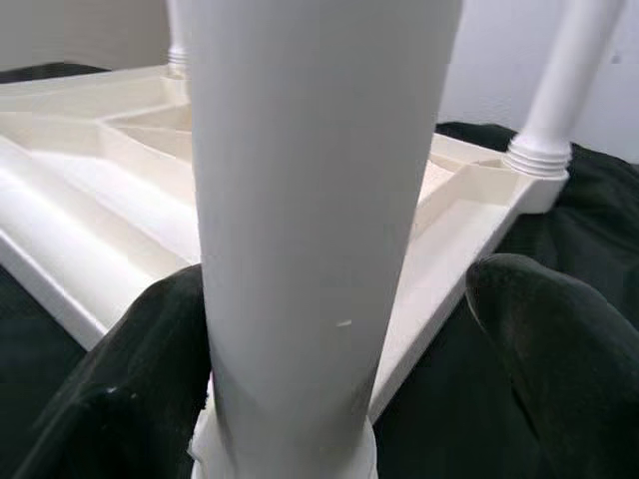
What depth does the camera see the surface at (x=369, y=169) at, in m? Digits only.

0.054

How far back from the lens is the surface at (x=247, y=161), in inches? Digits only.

2.1

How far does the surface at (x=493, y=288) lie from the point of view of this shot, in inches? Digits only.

3.4

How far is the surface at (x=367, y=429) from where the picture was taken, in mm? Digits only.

94

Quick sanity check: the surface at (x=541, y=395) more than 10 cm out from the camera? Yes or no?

no

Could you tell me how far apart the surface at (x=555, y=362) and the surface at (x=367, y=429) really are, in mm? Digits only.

46

